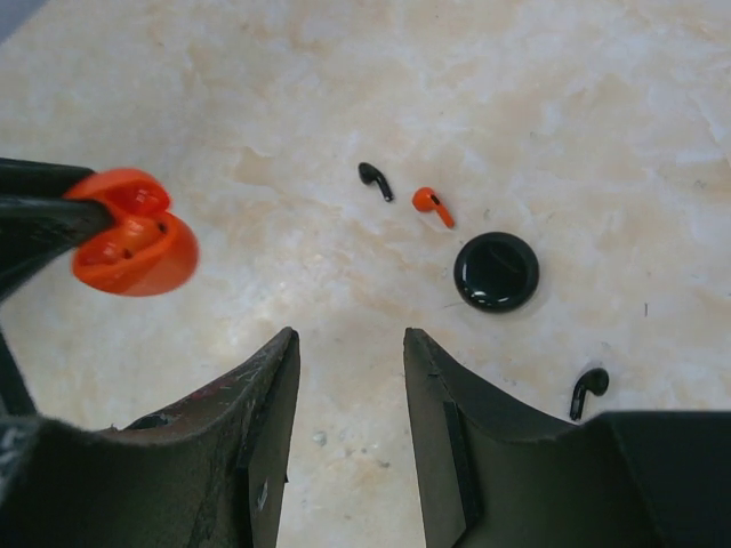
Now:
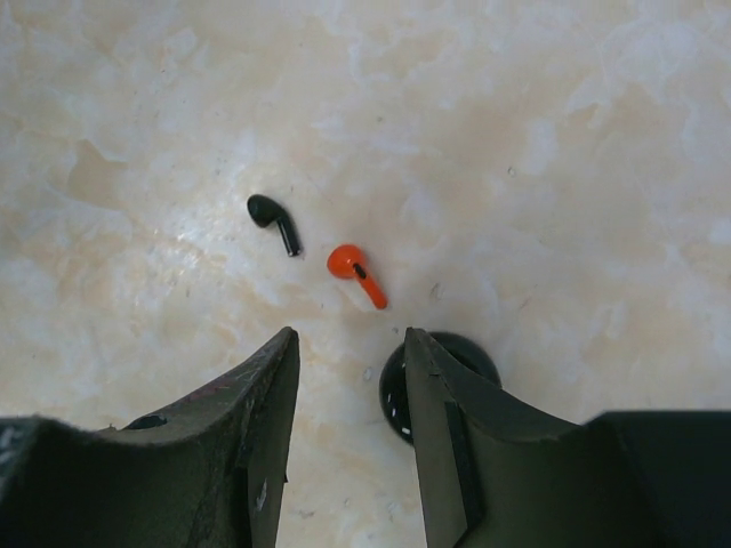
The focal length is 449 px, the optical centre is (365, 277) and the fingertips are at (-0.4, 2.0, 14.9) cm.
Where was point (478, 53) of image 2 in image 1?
[503, 68]
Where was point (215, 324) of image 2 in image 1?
[335, 251]
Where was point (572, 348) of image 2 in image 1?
[588, 242]
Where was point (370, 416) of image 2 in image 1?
[449, 301]
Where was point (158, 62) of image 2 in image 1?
[294, 96]
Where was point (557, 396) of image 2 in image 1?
[580, 276]
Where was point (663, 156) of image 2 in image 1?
[635, 114]
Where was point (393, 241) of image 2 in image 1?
[456, 185]
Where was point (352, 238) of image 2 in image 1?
[427, 184]
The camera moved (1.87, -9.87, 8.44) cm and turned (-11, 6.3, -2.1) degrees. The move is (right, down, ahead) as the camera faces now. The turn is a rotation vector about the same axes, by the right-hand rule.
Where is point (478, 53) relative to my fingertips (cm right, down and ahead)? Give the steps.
Same point in image 1: (503, 68)
Lens distortion: small
With the camera's turn undone = (503, 68) rotated by (11, -6.3, 2.1) degrees = (473, -35)
Parallax in y = -35 - 53 = -88 px
Pixels from centre = -35 - 277 = -312 px
Depth = (focal length * move down - pixels from centre * move ahead) / parallax = (449 * (-9.87) - (-312) * 8.44) / (-88) = (-4431.63 - (-2633.28)) / (-88) = -1798.35 / (-88) = 20.4 cm
Right of the camera ~ 5.2 cm
Down from the camera ~ -10.3 cm
From the fingertips = (right, down, depth) - fingertips = (5.2, -10.3, 20.4) - (-0.4, 2.0, 14.9) = (5.6, -12.3, 5.5) cm
If I closed now, would that point be between the fingertips? no
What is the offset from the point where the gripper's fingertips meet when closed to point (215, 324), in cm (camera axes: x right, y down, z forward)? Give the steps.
Same point in image 1: (335, 251)
Lens distortion: small
With the camera's turn undone = (335, 251) rotated by (11, -6.3, 2.1) degrees = (286, 159)
Parallax in y = 159 - 324 = -165 px
Pixels from centre = 159 - 277 = -118 px
Depth = (focal length * move down - pixels from centre * move ahead) / parallax = (449 * (-9.87) - (-118) * 8.44) / (-165) = (-4431.63 - (-995.92)) / (-165) = -3435.71 / (-165) = 20.8 cm
Right of the camera = (x - centre x) * depth / focal length = (215 - 365) * 20.8 / 449 = -6.9 cm
Down from the camera = (y - centre y) * depth / focal length = (324 - 277) * 20.8 / 449 = 2.2 cm
From the fingertips = (right, down, depth) - fingertips = (-6.9, 2.2, 20.8) - (-0.4, 2.0, 14.9) = (-6.5, 0.2, 5.9) cm
If I closed now, would that point be between the fingertips? no
